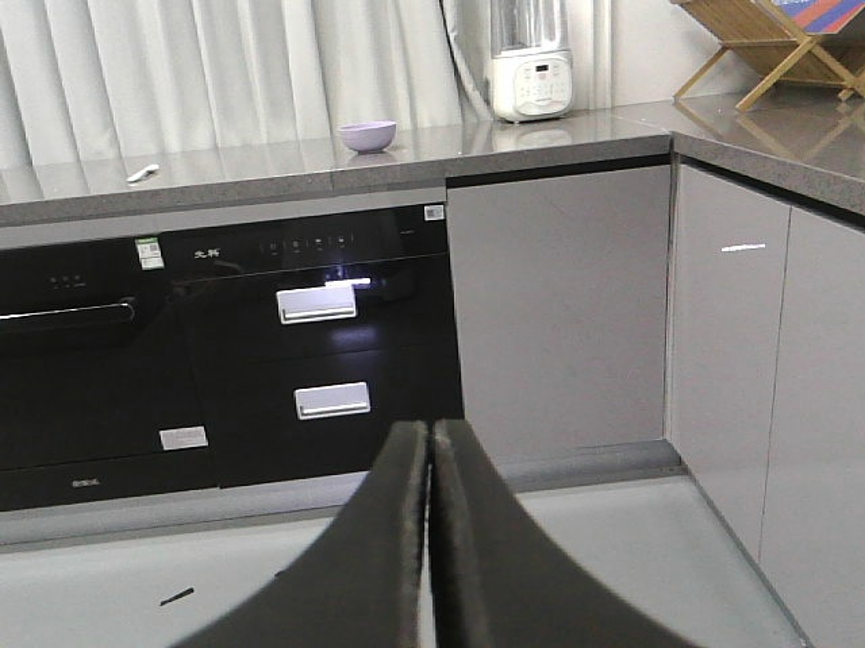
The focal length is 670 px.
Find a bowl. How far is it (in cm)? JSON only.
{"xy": [371, 135], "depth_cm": 145.5}
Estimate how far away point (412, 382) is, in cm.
151.2
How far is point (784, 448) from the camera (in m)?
1.038
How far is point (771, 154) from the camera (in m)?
0.998
